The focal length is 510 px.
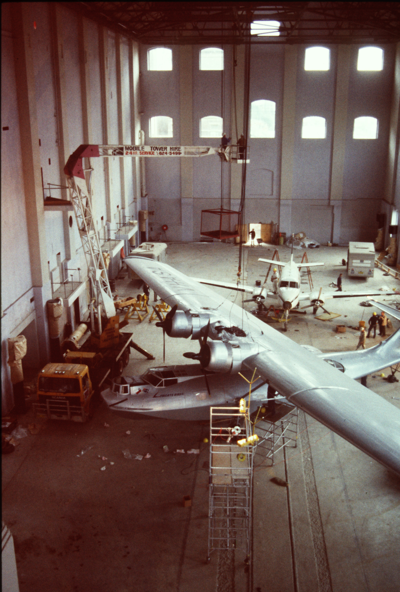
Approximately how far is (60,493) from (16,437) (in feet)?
11.2

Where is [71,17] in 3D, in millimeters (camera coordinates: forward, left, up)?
(25266, 6373, 13818)

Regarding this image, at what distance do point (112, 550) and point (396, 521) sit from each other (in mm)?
7306

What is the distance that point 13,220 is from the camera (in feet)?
60.6

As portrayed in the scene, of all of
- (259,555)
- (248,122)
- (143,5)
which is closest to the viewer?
(259,555)

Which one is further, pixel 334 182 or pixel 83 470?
pixel 334 182

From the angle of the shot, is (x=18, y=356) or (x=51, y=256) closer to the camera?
(x=18, y=356)

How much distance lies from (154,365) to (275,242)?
24.8 meters

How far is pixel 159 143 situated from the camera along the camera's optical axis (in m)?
42.8

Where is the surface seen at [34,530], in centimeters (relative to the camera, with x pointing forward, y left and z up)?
(1296, 421, -595)

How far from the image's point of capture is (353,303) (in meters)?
30.0

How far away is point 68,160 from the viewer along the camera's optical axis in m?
22.3

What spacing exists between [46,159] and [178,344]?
10123mm

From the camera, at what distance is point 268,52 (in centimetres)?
4016

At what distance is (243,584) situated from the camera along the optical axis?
37.6 feet

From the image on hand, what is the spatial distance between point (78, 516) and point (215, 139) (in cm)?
3446

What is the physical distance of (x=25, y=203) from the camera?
64.3 feet

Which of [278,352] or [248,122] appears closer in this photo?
[278,352]

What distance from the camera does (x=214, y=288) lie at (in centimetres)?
3161

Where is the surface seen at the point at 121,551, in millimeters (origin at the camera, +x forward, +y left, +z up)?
(12250, 1877, -6143)

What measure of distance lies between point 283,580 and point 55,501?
6.39 meters

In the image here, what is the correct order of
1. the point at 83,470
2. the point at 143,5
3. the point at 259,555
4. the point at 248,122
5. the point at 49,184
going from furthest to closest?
the point at 248,122 > the point at 143,5 > the point at 49,184 > the point at 83,470 > the point at 259,555

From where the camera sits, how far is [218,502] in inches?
546
